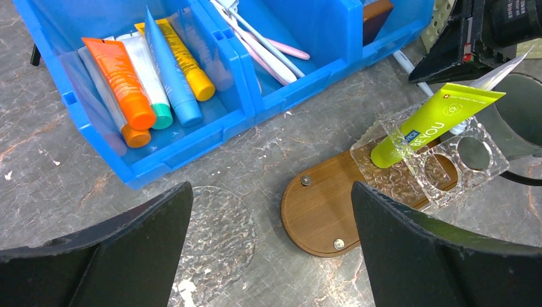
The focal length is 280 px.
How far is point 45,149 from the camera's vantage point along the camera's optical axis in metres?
0.319

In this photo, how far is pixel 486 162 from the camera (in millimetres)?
270

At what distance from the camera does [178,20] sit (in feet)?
1.138

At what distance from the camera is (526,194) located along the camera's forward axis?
0.383 meters

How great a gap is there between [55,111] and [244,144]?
23.5 cm

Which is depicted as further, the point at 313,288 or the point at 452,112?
the point at 313,288

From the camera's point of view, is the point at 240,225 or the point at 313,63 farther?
the point at 313,63

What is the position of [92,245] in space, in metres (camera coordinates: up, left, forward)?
(-0.023, 0.046, 0.069)

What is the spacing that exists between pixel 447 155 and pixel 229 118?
8.75 inches

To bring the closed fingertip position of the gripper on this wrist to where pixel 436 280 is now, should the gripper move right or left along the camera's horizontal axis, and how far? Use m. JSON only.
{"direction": "right", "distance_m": 0.044}

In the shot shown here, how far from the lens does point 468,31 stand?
0.296 metres

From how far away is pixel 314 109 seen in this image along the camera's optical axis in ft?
1.269

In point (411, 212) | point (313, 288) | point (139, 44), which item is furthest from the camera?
point (139, 44)

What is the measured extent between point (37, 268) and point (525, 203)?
1.671 feet

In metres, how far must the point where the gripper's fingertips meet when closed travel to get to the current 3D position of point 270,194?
0.189

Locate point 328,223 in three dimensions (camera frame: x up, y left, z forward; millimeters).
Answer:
(-76, -58, 305)

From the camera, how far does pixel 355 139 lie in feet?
1.244

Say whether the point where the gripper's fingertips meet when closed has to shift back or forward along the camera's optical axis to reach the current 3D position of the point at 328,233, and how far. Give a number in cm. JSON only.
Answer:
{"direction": "forward", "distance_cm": 15.2}

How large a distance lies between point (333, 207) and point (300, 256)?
6.8cm

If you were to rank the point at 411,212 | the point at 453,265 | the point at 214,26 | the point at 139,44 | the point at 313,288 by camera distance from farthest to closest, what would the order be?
the point at 139,44, the point at 313,288, the point at 214,26, the point at 411,212, the point at 453,265

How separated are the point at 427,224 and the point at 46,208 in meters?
0.365

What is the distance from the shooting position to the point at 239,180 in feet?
1.103

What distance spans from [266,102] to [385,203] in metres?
0.229

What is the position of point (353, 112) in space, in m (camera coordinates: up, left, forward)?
(0.060, -0.111, 0.394)

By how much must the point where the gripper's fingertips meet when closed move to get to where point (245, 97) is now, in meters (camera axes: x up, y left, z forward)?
(0.078, 0.029, 0.141)

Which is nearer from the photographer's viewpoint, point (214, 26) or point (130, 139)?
point (214, 26)

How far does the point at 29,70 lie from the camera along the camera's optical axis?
0.352 metres
